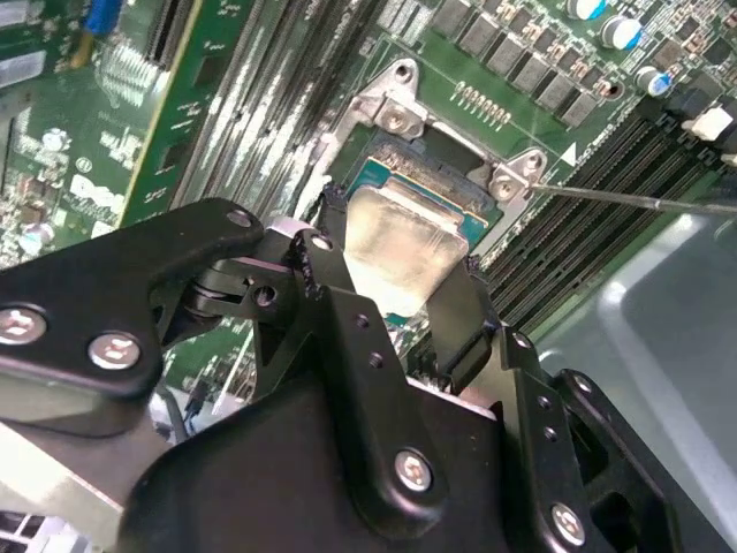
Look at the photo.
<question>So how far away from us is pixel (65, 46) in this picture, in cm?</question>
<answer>Around 12.6cm.</answer>
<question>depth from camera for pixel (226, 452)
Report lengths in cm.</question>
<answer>Around 5.9cm.</answer>
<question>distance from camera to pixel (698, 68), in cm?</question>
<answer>Around 14.4cm.</answer>
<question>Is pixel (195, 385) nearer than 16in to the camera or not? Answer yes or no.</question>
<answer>Yes.</answer>
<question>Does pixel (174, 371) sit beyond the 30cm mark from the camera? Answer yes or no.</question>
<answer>No.</answer>
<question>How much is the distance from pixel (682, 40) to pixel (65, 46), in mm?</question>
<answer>Around 182mm.</answer>
